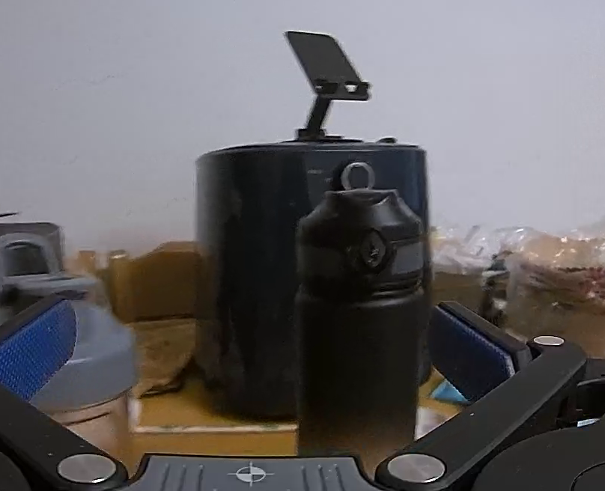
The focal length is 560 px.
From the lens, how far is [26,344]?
0.355 ft

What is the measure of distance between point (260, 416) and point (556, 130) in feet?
3.305

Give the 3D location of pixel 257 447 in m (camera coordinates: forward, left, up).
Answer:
(0.509, 0.039, -0.194)

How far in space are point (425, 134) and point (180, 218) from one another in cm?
51.0

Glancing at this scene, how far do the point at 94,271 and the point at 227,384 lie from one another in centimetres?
38.2

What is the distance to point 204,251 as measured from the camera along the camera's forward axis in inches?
23.98

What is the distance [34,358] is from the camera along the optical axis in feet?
0.366

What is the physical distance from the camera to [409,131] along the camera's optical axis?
1.069m

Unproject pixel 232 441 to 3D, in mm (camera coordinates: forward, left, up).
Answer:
(519, 65, -193)

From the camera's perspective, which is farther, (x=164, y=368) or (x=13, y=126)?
(x=13, y=126)

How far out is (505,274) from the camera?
739 millimetres

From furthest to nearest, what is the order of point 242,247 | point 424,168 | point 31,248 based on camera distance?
point 424,168
point 242,247
point 31,248

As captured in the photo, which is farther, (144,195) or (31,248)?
(144,195)

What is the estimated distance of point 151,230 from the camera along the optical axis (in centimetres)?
92.1

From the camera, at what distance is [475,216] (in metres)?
1.144

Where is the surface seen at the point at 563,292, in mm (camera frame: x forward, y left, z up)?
(590, -299, -60)

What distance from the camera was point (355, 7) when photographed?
1.007 m

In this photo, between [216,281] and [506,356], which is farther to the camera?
[216,281]

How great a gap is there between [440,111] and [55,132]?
29.11 inches

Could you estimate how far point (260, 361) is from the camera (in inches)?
22.13

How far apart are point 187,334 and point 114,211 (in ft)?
0.898

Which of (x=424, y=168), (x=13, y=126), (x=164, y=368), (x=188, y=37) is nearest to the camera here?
(x=424, y=168)

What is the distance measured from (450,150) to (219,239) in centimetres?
68.3
